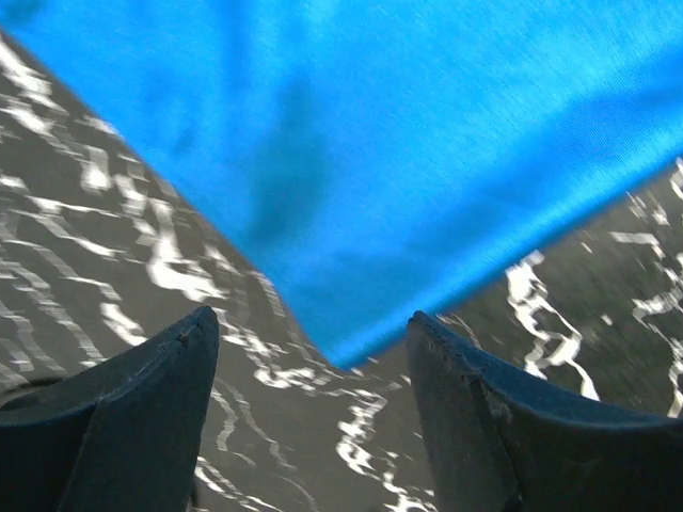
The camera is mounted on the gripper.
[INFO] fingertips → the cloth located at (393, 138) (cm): 9
